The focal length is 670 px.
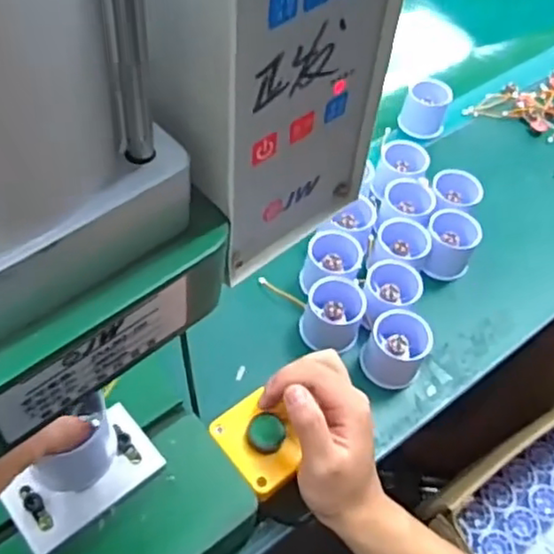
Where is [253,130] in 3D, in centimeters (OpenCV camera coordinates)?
(-0.9, -5.3, 23.8)

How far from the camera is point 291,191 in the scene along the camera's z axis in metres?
0.288

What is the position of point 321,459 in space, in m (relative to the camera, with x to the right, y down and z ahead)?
(0.031, 0.126, 0.467)

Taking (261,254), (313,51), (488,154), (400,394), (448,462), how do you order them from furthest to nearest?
(448,462), (488,154), (400,394), (261,254), (313,51)

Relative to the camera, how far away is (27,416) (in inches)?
9.02

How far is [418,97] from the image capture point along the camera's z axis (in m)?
0.804

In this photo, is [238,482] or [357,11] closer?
[357,11]

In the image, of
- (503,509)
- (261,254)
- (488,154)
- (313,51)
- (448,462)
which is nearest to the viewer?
(313,51)

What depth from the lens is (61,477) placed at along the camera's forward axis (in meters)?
0.419

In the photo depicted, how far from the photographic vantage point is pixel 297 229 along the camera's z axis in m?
0.310

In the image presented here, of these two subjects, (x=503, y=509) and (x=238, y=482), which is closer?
(x=238, y=482)

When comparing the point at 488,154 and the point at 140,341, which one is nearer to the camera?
the point at 140,341

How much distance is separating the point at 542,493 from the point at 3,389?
105.5cm

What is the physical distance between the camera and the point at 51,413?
0.239 metres

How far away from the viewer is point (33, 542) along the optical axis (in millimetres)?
434

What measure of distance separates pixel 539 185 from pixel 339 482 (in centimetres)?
47.6

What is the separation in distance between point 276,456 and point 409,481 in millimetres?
785

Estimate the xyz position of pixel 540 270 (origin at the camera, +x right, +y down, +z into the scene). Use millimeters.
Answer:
(279, -7, 713)

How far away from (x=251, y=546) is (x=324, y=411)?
4.95 inches

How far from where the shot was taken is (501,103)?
2.805ft

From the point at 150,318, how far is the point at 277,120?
0.087m

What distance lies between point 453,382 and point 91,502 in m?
0.338

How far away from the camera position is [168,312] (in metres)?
0.256
